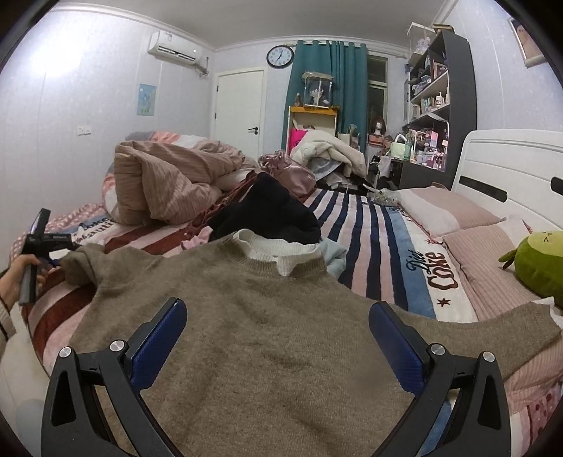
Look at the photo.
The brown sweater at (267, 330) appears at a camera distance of 28.5 cm.
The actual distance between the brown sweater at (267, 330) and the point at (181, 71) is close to 338.9 cm.
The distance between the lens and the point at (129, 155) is 45.9 cm.
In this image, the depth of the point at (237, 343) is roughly 26.3 cm.
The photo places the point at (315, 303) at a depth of 34.6 cm.
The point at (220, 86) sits 284.3 cm from the camera.
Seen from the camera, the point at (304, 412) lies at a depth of 16.9 cm.
